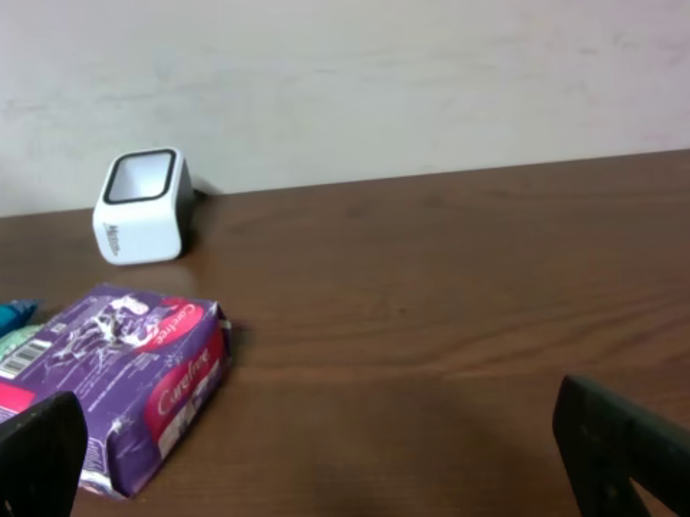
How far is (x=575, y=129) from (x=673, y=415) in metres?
0.39

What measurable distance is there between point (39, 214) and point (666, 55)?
0.80 metres

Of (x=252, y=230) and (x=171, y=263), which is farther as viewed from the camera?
(x=252, y=230)

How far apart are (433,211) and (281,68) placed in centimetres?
23.7

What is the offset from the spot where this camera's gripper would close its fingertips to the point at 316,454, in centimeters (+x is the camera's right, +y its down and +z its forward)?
(-0.9, 8.2, 18.1)

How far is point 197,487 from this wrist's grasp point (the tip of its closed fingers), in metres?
0.21

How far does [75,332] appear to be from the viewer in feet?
0.96

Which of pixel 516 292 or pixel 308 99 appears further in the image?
pixel 308 99

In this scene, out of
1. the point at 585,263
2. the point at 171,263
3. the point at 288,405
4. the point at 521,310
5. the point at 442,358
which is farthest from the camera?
the point at 171,263

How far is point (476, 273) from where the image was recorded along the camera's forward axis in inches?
16.31

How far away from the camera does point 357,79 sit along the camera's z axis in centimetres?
53.4

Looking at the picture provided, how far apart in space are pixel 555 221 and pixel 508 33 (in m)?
0.21

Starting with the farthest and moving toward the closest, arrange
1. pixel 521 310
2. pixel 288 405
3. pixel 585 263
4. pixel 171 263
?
1. pixel 171 263
2. pixel 585 263
3. pixel 521 310
4. pixel 288 405

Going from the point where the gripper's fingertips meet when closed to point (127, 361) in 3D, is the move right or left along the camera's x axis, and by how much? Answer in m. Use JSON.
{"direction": "left", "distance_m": 0.123}

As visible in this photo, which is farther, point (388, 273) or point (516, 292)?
point (388, 273)

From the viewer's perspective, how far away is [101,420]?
23.7 centimetres

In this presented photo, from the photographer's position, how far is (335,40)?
512mm

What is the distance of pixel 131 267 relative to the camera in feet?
1.56

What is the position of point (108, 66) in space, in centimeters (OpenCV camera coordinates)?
(-27.5, -22.4, 52.0)

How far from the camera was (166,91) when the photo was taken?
0.54 metres

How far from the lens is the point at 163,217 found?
0.45 m

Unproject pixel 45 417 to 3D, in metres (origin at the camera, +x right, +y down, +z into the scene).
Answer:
(-0.053, 0.028, 0.078)

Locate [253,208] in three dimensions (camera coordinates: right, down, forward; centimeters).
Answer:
(-11.3, -6.1, 56.7)

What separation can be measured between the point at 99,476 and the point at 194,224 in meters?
0.35

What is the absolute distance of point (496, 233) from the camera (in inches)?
18.38

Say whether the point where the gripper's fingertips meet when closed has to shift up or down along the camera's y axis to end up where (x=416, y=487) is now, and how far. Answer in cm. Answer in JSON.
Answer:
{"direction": "down", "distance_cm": 8.9}

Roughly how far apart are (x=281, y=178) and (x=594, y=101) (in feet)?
1.24
